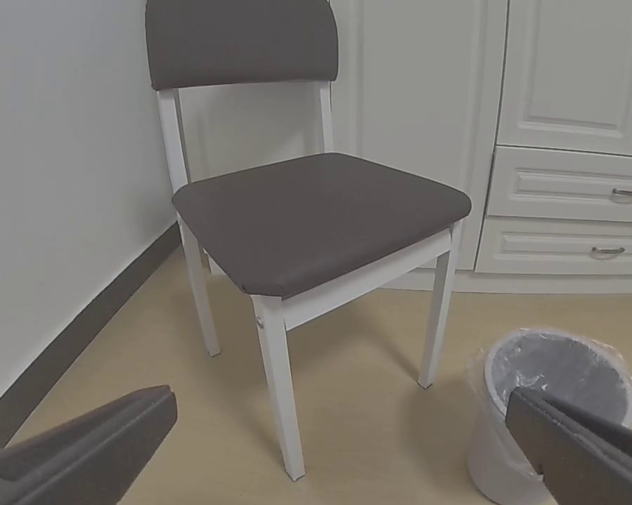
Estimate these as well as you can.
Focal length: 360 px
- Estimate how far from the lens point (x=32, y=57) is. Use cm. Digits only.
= 60.2
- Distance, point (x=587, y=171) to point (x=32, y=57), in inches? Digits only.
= 52.3
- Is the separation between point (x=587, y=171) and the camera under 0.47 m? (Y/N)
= N
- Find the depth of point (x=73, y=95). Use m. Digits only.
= 0.745
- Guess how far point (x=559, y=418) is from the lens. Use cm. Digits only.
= 6.8
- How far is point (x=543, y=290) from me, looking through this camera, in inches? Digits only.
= 38.3
